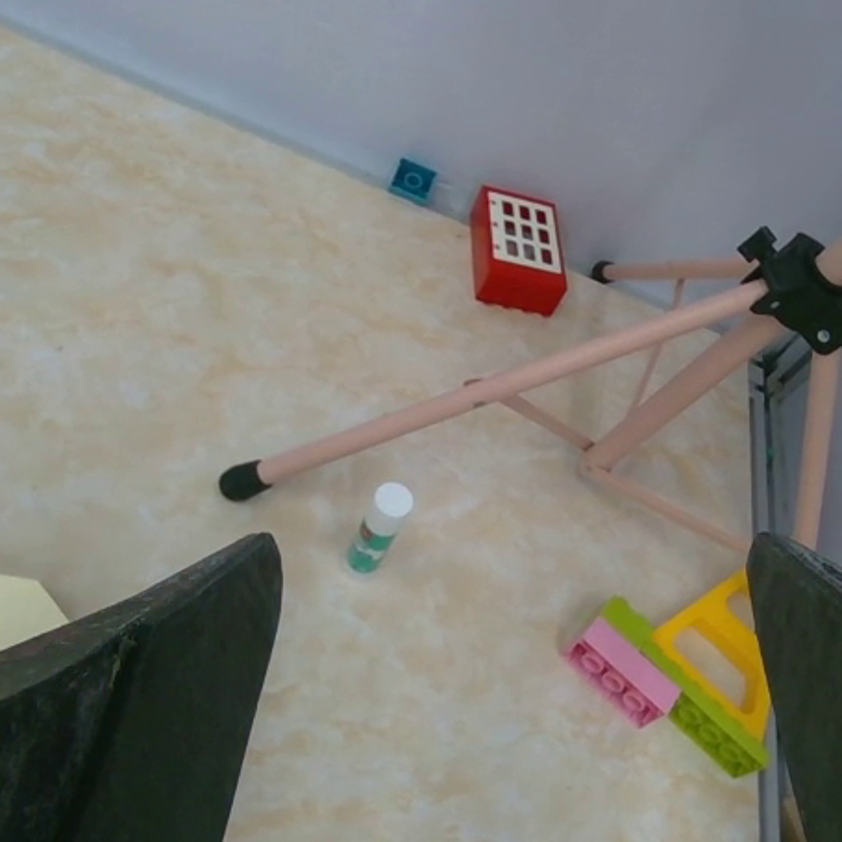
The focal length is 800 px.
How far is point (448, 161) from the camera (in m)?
0.650
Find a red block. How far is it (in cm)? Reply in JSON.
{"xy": [515, 239], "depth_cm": 61.5}
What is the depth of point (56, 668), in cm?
8.2
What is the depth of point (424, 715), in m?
0.429
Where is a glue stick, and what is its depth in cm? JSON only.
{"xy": [389, 502], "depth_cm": 39.7}
